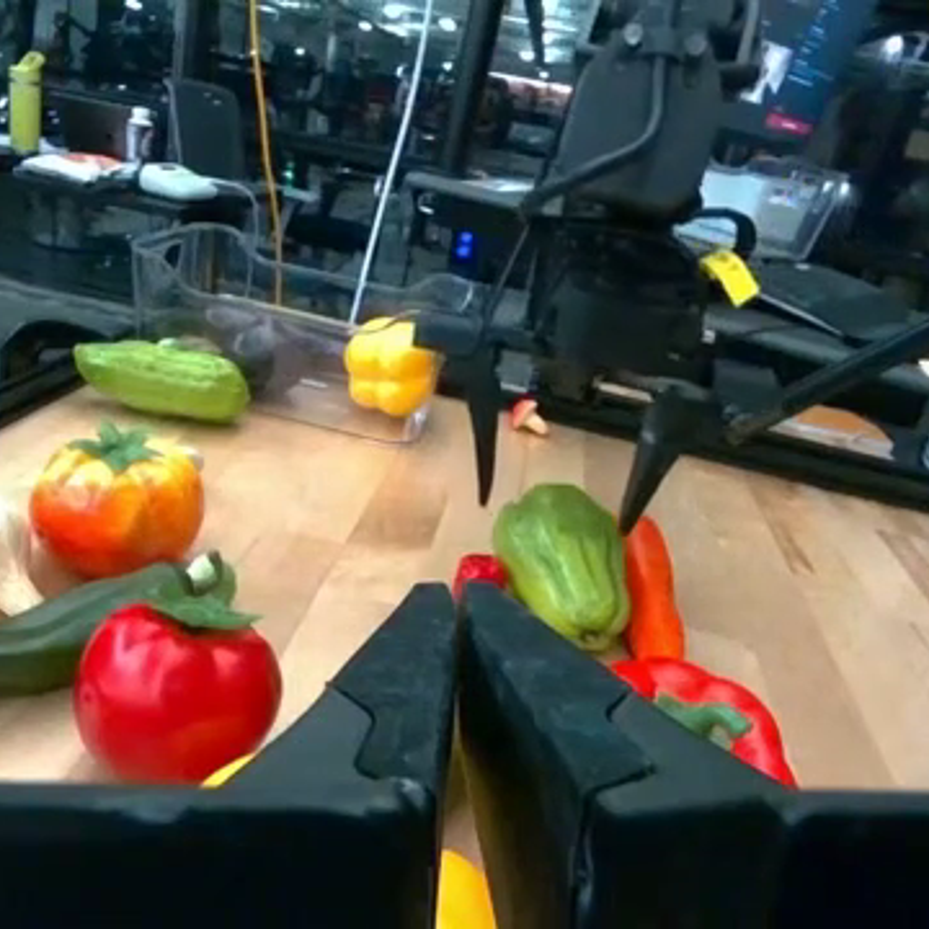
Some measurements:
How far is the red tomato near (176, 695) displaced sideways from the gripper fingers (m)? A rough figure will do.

Approximately 0.08 meters to the left.

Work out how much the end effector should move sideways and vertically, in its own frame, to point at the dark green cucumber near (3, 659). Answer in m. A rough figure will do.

The gripper should go 0.15 meters to the left and 0.12 meters down.

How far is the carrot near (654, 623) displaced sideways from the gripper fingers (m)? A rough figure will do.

Approximately 0.13 meters to the right.

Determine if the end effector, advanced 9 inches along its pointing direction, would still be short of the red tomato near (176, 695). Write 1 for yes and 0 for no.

0

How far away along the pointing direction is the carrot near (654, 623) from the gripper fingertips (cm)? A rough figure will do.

Around 27 centimeters forward.

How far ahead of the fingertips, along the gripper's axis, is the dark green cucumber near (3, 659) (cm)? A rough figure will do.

Looks like 18 centimeters.

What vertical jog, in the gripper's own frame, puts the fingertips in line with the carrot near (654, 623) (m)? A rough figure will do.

The up/down move of the end effector in its own frame that lines it up with the carrot near (654, 623) is 0.16 meters down.

